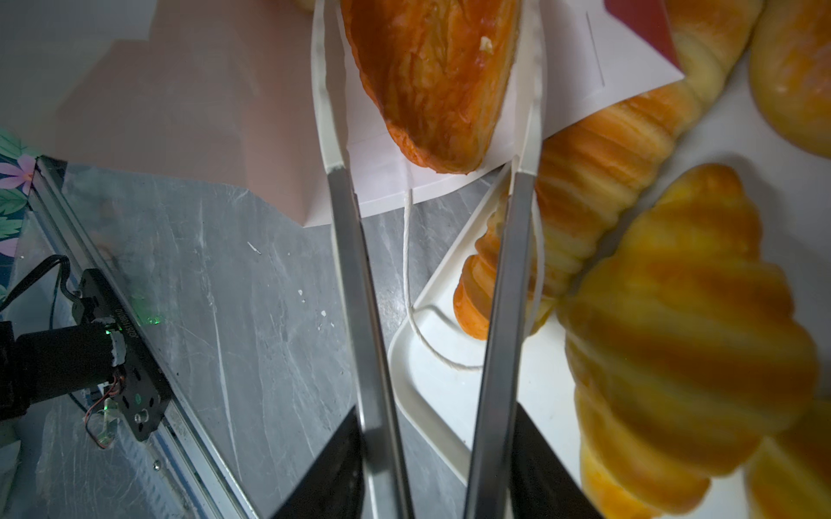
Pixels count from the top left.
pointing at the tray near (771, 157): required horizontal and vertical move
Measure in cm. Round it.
The end effector points straight at the tray after shifting 14 cm to the right and 7 cm up.

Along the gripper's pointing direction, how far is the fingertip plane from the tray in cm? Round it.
Along where the gripper points, the separation between its tips and the tray is 6 cm.

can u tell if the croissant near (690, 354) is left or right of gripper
To bring the tool in line with the croissant near (690, 354), nudge it right.

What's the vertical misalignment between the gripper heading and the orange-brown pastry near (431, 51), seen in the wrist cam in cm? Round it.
In gripper coordinates, the vertical delta from the gripper's pointing axis to the orange-brown pastry near (431, 51) is 10 cm up.

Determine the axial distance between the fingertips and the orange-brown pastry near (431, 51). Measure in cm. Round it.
The fingertips would come level with the orange-brown pastry near (431, 51) after a forward move of 9 cm.

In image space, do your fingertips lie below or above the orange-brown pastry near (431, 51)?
In the picture, the fingertips are below the orange-brown pastry near (431, 51).

